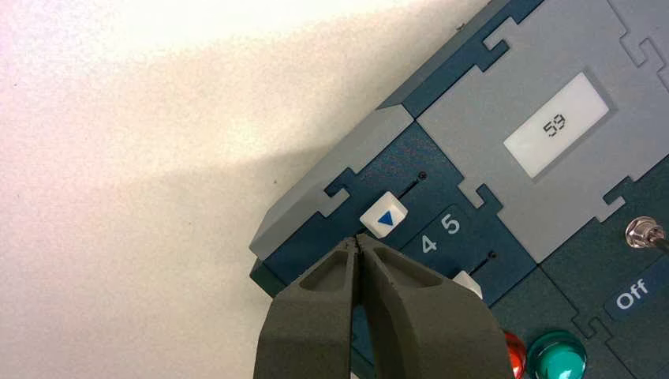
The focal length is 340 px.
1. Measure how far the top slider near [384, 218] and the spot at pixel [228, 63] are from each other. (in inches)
6.2 in.
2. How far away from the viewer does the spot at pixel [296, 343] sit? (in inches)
2.8 in.
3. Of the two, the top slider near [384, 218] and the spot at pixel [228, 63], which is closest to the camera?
The top slider near [384, 218].
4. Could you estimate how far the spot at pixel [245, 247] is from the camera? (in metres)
0.255 m.
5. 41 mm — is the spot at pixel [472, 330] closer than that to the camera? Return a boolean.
False
